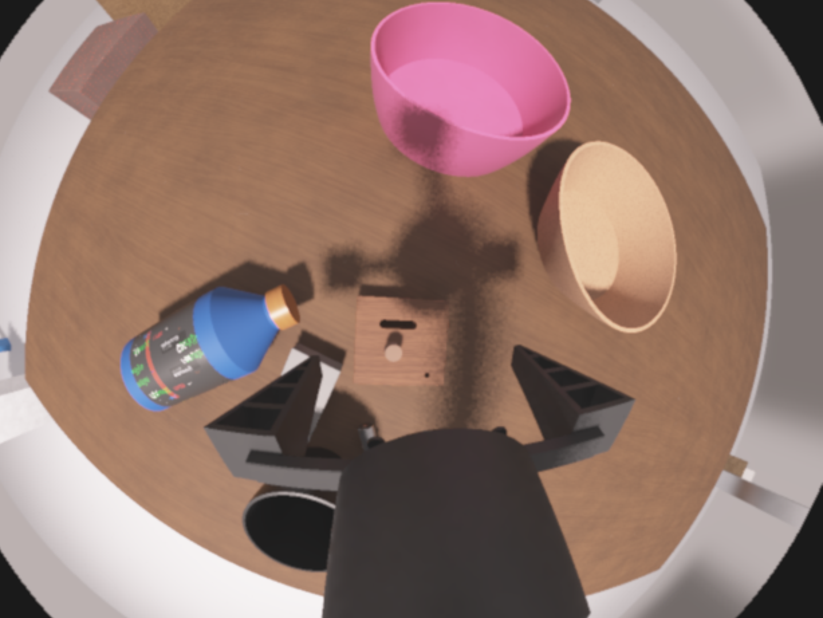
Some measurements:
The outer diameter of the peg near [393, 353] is 12 millimetres.
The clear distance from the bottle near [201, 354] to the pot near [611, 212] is 196 millimetres.
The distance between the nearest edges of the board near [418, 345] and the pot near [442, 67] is 110 millimetres.
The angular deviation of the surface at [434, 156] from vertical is 6°.
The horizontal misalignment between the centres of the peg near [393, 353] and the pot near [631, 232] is 223 millimetres.
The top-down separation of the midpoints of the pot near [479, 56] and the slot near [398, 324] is 215 millimetres.
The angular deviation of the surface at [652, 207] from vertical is 17°.
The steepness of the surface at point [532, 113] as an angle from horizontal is 83°.
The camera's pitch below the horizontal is 81°.
